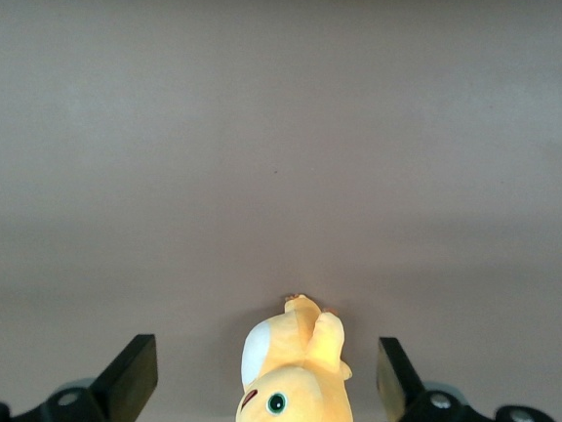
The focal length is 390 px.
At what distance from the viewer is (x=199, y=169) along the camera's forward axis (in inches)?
21.06

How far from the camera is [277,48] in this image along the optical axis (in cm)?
50.6

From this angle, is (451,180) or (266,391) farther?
(451,180)

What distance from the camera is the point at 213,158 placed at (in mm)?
531

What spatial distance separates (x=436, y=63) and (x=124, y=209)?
46.7 centimetres

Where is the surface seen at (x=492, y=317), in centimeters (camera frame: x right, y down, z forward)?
(30.0, 15.2, 54.3)

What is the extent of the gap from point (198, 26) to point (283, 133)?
176mm

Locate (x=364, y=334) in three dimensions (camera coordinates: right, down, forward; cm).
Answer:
(12.0, 17.8, 55.7)

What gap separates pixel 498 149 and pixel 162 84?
0.458 meters

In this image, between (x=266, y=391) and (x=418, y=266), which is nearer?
(x=266, y=391)

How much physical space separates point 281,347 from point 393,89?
357 millimetres

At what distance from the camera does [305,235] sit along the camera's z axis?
0.539 meters

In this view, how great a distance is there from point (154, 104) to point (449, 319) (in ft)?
1.662

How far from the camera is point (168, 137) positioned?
1.745 ft

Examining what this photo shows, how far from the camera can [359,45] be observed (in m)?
0.501

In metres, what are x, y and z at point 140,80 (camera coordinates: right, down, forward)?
(-0.187, -0.174, 0.524)

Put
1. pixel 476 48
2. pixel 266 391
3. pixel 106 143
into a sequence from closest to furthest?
pixel 266 391
pixel 476 48
pixel 106 143

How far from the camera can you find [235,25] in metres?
0.506

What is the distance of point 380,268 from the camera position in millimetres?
539

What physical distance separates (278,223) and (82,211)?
0.902 ft

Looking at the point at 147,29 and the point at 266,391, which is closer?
the point at 266,391

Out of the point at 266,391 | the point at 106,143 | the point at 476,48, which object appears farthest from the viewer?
the point at 106,143

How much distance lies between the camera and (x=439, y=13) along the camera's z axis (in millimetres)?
491
